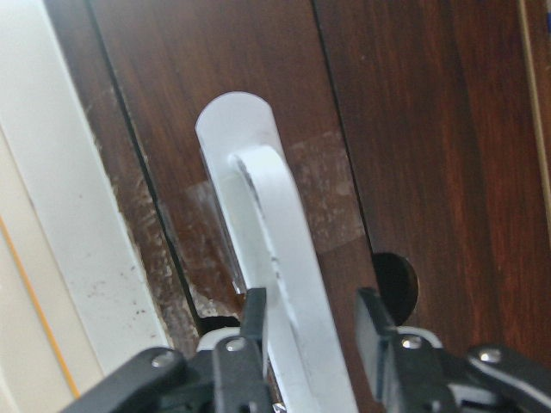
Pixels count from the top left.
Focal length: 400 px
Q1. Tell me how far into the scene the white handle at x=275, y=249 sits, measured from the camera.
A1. Roughly 0.129 metres from the viewpoint.

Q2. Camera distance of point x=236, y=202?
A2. 0.153 metres, roughly.

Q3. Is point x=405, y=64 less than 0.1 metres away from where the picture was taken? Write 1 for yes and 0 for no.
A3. 0

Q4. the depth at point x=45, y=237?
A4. Somewhere near 0.147 metres.

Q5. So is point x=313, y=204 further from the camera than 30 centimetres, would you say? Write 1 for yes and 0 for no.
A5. 0

